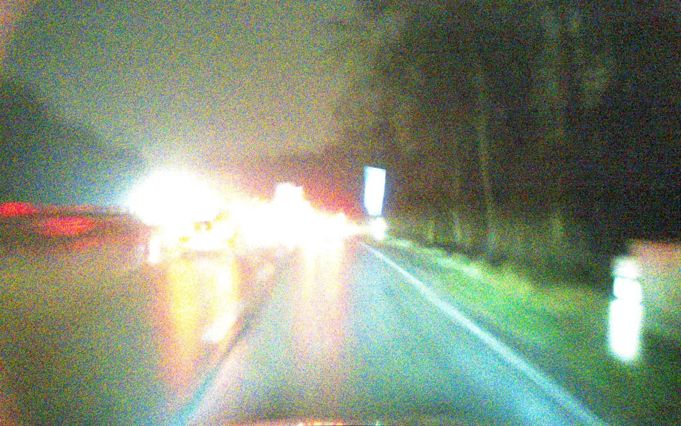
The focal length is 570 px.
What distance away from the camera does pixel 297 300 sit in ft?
30.8

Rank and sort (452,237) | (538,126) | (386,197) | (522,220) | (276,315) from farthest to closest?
(452,237) → (386,197) → (538,126) → (522,220) → (276,315)

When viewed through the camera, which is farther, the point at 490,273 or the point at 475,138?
the point at 475,138

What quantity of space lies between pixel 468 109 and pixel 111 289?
69.3ft

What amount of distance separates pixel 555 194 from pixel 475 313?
39.4 ft

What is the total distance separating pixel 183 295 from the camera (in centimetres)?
940

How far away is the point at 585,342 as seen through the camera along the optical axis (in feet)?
20.7

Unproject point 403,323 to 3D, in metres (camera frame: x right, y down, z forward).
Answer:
(0.75, 1.42, 7.51)

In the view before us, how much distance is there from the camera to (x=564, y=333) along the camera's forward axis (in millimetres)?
6743

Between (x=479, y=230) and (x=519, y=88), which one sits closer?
(x=519, y=88)

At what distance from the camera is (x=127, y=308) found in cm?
833

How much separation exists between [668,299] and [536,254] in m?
10.8

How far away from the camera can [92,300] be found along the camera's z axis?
29.5 ft

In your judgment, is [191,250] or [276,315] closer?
[276,315]

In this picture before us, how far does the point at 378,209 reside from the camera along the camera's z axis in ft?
108

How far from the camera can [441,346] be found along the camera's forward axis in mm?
6333

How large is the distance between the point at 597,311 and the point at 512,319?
141cm

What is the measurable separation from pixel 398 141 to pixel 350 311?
82.9ft

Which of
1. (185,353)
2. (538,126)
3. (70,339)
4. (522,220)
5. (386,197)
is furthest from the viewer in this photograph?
(386,197)

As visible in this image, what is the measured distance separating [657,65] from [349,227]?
22.0m

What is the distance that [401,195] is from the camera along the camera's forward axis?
32899mm

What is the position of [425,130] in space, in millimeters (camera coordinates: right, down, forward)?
(5051, -4791, 36328)

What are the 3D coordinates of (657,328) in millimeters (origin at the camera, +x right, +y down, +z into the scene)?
(3971, 1449, 7315)
